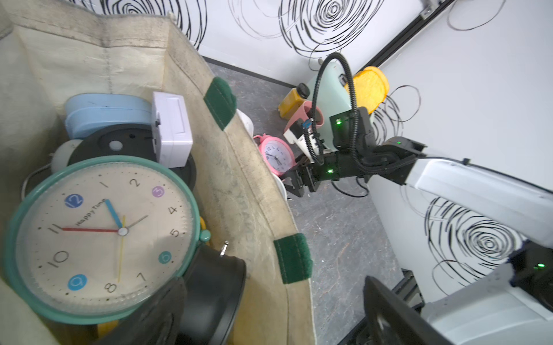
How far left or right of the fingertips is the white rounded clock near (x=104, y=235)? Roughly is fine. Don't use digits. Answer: left five inches
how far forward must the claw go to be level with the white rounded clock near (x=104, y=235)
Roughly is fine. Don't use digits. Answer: two inches
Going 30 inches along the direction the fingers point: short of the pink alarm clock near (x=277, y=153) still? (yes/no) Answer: no
